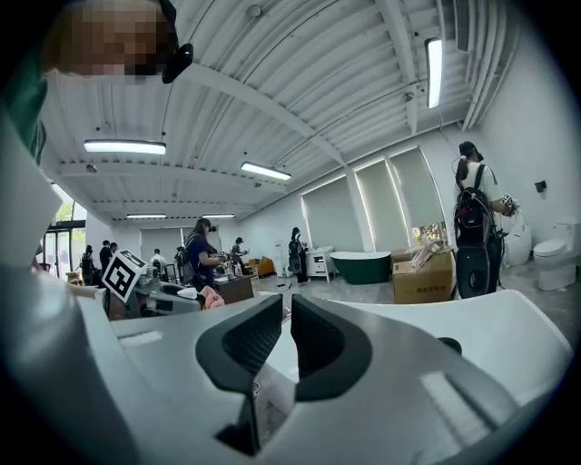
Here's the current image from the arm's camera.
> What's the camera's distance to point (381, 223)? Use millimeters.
Looks like 2726mm.
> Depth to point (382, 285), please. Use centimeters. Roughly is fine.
That's 208cm.
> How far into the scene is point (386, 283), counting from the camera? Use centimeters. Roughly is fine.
Depth: 209cm.
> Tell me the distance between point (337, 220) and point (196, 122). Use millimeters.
3475mm or so.
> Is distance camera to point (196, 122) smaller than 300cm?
Yes
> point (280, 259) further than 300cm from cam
Yes
